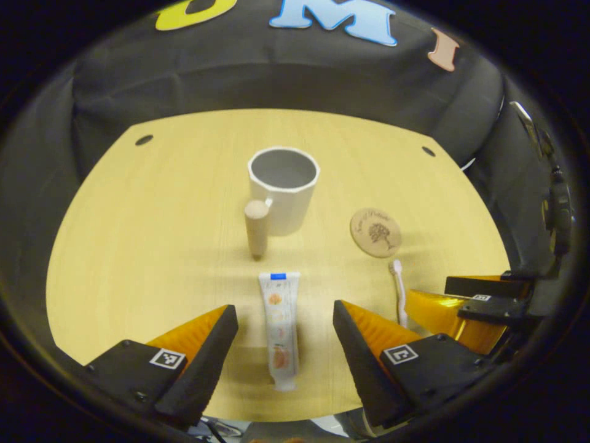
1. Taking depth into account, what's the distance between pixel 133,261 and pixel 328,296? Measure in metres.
0.298 m.
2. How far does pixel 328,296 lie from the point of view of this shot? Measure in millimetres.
240 mm.
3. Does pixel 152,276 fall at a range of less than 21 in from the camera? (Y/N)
Y.
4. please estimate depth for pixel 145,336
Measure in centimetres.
16.6 cm.
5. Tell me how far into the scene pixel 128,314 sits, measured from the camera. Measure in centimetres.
17.7 cm.
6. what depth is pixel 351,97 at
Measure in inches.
20.4 in.
